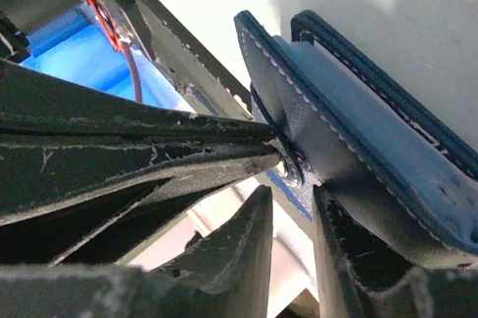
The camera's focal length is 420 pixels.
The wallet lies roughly 0.067 m from the fingertips.
